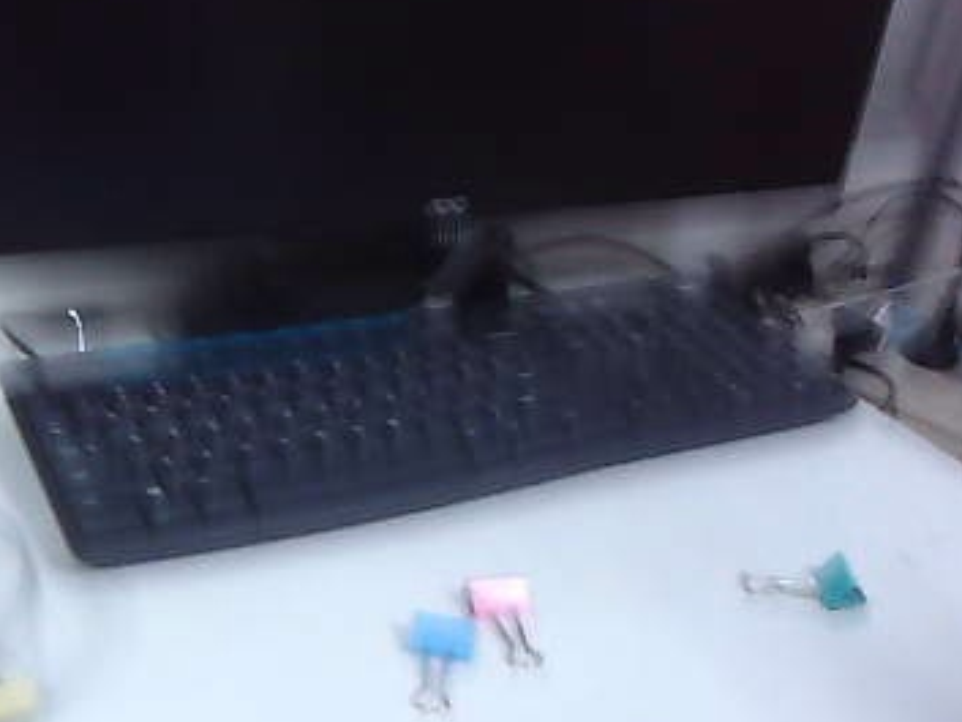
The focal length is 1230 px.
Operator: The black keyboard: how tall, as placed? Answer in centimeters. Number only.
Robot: 3.3
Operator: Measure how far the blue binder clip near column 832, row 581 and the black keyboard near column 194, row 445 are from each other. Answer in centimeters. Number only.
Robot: 28.9
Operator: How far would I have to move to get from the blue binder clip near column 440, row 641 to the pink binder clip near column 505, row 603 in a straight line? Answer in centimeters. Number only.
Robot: 4.1
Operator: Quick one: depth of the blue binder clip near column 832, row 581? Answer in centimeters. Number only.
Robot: 54.4
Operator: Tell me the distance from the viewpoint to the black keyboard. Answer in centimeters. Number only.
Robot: 56.6
